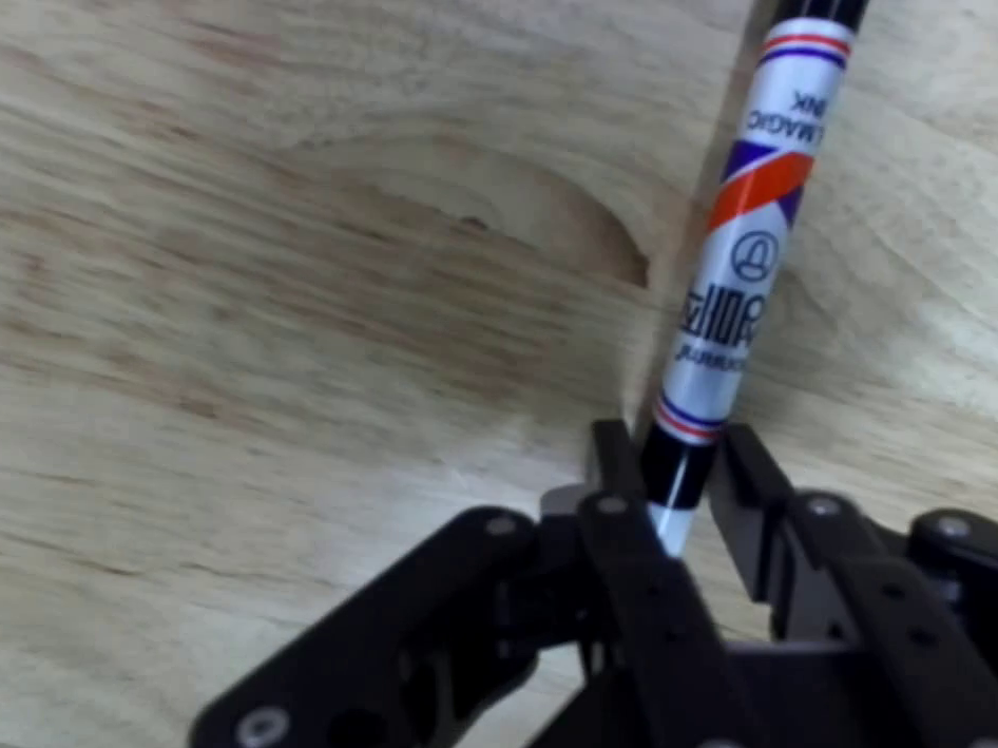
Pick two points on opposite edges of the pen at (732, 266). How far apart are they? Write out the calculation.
Real size ≈ 1.5 cm
Endpoints: (699, 255), (774, 280)
Apparent size = √((774 - 699)² + (280 - 255)²) = 79 px
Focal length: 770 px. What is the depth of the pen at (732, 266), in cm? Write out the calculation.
Distance from the camera = focal length · real size / apparent size = 770 · 1.5 / 79 = 14.6 cm
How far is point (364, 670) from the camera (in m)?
0.090
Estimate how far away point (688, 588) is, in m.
0.098
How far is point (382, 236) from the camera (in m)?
0.153
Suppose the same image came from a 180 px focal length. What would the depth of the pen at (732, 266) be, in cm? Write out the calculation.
Distance from the camera = focal length · real size / apparent size = 180 · 1.5 / 79 = 3.4 cm
